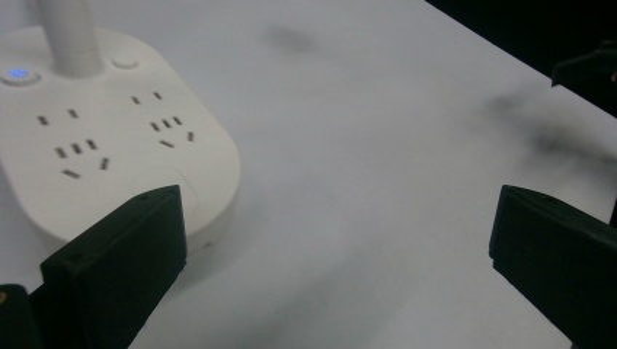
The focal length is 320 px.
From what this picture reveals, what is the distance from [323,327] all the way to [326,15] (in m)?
0.378

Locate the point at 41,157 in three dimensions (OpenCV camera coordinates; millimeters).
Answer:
(-121, -8, 141)

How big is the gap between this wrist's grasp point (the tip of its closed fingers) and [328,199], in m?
0.104

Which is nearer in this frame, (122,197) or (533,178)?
(122,197)

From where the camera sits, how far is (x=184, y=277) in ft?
0.518

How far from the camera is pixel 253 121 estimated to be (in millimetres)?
246

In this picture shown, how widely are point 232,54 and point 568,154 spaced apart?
1.267 feet

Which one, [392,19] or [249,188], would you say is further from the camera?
[392,19]

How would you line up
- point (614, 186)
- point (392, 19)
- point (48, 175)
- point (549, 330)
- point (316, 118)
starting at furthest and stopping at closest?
point (392, 19) → point (614, 186) → point (316, 118) → point (549, 330) → point (48, 175)

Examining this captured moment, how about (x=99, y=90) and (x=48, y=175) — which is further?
(x=99, y=90)

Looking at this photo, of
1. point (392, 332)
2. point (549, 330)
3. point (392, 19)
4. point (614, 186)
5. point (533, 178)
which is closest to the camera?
point (392, 332)

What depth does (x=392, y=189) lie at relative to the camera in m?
0.242

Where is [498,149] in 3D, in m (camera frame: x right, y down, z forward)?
(0.196, -0.027, 0.324)

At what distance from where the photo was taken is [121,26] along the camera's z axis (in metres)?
0.272

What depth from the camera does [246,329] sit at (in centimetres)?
15.2

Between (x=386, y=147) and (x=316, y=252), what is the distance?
0.125 meters

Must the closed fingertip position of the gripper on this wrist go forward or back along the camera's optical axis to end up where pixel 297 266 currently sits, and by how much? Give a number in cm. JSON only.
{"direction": "forward", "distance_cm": 6.6}

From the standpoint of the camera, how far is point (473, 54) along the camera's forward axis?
472 mm

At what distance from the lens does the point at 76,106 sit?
0.165 m

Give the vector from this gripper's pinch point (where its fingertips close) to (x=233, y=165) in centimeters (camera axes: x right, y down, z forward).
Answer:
(-5.0, -1.3, 5.8)

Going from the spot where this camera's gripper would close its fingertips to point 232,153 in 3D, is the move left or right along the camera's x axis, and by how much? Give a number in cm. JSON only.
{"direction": "left", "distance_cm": 5.2}

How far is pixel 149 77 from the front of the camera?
0.641 feet

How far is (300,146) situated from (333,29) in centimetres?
21.8

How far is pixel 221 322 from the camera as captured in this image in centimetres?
15.1

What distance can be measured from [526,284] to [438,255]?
0.144 metres

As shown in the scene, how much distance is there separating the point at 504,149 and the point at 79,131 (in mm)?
361

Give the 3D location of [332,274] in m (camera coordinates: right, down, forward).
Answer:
(0.014, 0.058, 0.183)
